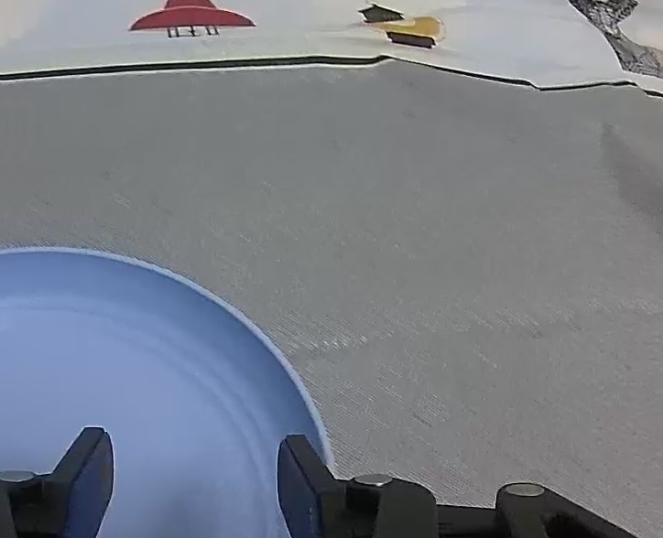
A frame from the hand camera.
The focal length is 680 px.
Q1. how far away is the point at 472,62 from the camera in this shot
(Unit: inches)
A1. The distance from the camera to the point at 472,62 is 17.2 inches.

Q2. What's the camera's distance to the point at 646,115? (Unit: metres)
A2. The range from the camera to the point at 646,115 is 0.441 metres.

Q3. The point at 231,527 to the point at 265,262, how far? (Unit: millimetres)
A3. The 3D distance between the point at 231,527 and the point at 265,262 comes to 122 millimetres.

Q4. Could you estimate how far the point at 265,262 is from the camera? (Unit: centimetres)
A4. The distance between the lens and the point at 265,262 is 29.1 centimetres.

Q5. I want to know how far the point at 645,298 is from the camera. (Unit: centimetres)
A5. The distance between the lens and the point at 645,298 is 31.6 centimetres.

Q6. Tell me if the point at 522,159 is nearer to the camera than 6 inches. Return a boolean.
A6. False

